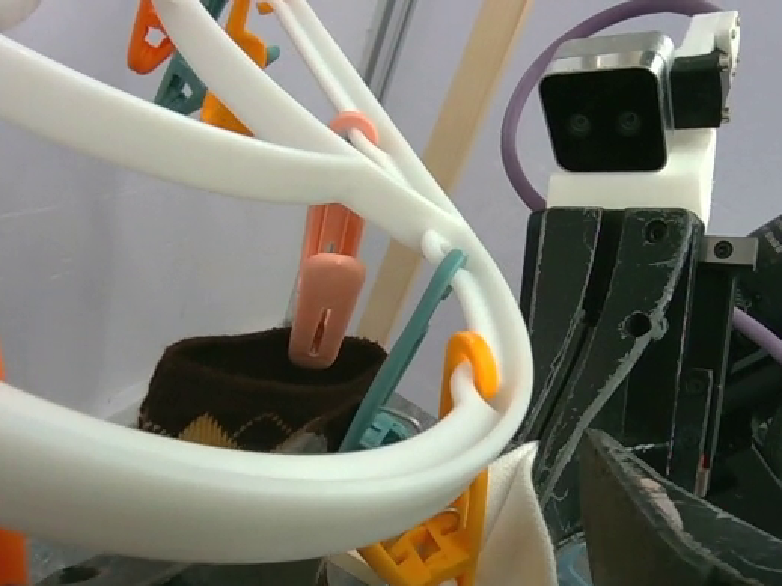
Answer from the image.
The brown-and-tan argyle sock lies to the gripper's left.
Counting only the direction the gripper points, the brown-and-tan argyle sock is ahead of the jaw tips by 1.2 inches.
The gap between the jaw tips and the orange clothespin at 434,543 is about 0.9 inches.
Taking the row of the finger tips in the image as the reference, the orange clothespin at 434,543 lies below it.
